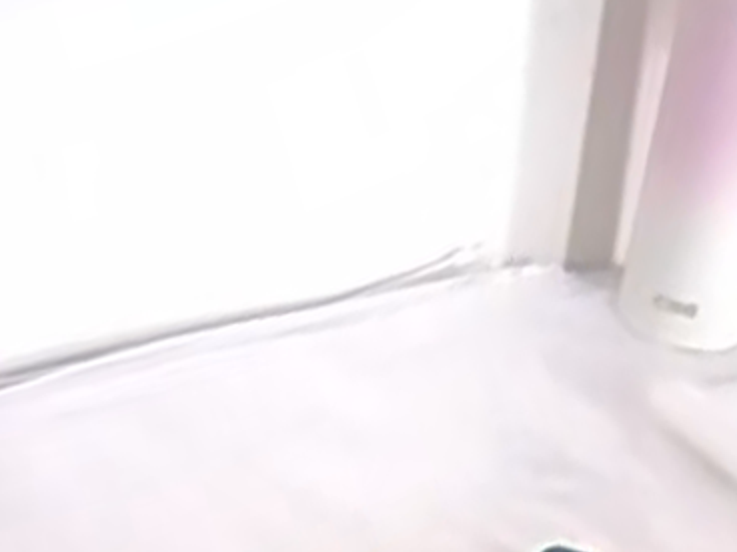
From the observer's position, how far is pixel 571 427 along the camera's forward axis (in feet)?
2.345

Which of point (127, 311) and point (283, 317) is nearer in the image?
point (283, 317)

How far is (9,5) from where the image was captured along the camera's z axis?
65.5 cm

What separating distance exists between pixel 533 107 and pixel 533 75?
0.070 feet

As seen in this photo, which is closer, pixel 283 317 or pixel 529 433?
pixel 529 433

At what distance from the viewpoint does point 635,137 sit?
869 millimetres

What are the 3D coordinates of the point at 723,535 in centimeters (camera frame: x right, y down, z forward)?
(15.3, 11.2, 64.7)

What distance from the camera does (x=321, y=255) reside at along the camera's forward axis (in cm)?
87.4

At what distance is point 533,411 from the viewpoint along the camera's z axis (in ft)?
2.386

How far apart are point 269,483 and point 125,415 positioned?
72 mm

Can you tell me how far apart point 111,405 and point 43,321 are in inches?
7.08

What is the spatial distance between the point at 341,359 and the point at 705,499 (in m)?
0.197

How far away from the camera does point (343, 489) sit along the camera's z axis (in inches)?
26.42

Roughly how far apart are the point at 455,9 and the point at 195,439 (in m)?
0.264

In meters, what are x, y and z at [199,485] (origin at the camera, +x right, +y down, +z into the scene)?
(-0.071, 0.089, 0.654)

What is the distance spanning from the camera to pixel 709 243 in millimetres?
814

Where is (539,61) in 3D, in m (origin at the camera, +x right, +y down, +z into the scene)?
(0.093, -0.117, 0.834)

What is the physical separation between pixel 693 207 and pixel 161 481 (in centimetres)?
33.6

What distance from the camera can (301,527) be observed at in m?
0.643

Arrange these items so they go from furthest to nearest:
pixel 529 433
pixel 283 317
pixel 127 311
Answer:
pixel 127 311, pixel 283 317, pixel 529 433

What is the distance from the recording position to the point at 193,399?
0.707m

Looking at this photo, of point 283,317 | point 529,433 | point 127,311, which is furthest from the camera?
point 127,311
